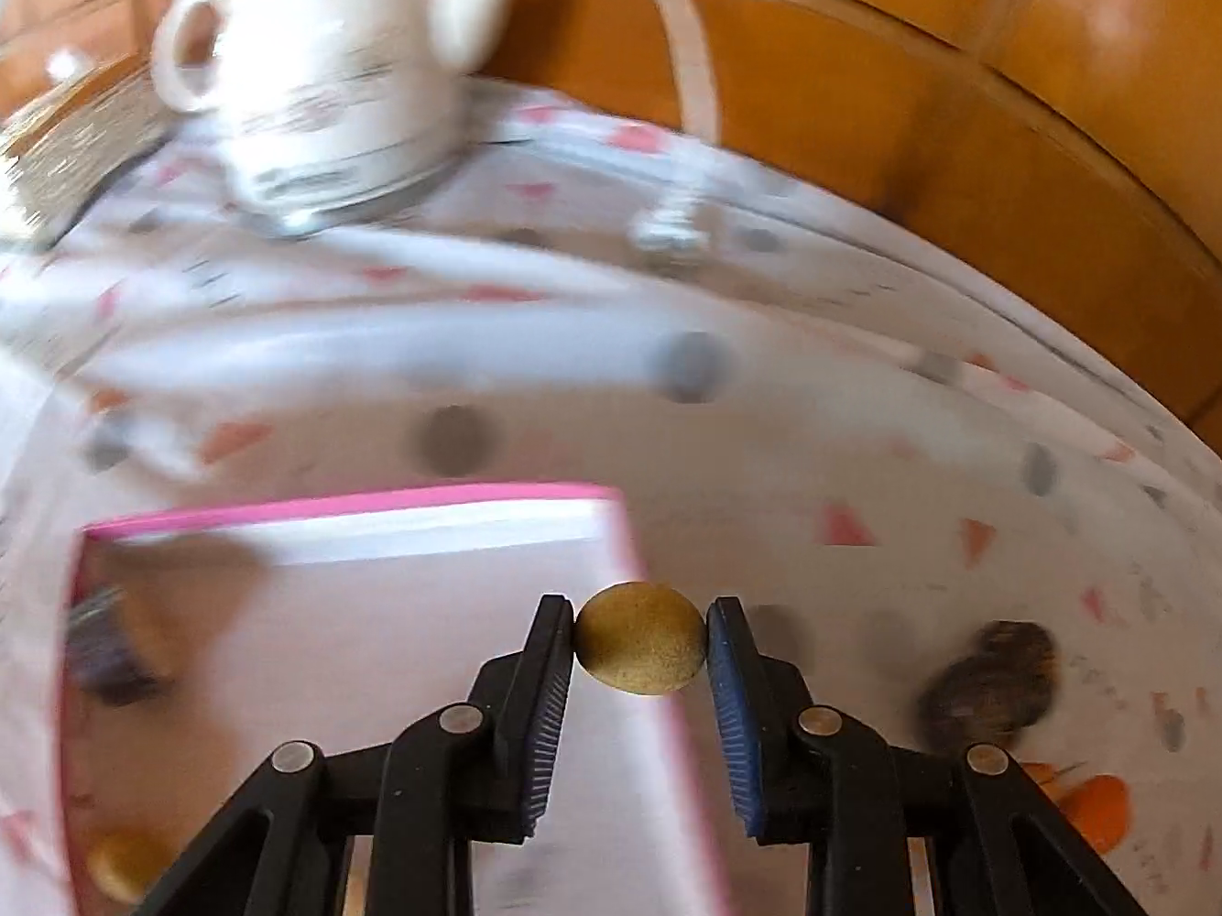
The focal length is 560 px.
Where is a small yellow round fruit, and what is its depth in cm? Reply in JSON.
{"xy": [639, 639], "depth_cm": 11.3}
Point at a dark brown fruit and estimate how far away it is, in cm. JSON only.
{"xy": [995, 683], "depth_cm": 16.1}
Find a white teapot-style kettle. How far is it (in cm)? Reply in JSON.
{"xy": [331, 74], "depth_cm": 18.8}
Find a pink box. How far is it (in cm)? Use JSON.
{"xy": [349, 509], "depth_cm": 15.0}
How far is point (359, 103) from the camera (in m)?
0.21
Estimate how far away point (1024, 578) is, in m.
0.23
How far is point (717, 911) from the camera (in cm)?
10.7
